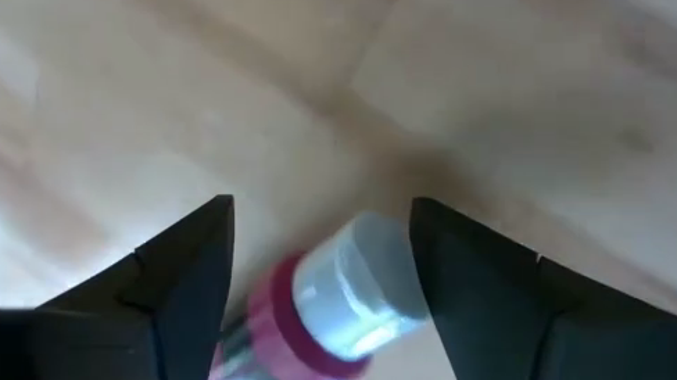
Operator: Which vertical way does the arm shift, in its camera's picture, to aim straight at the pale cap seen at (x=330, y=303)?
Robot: In the picture, down.
